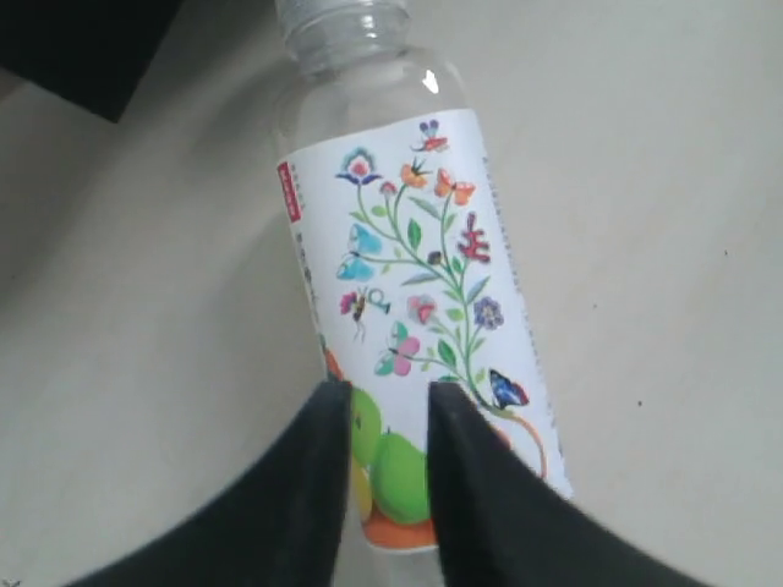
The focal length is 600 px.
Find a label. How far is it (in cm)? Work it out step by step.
Pixel: (417, 300)
Endpoints: (324, 357), (524, 307)
Apparent size = √((524 - 324)² + (357 - 307)²) = 206 px
Actual size ≈ 5.7 cm
Distance = focal length · actual size / apparent size = 600 · 5.7 / 206 = 16.6 cm
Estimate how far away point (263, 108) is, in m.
0.22
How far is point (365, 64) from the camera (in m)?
0.17
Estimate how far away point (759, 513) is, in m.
0.22
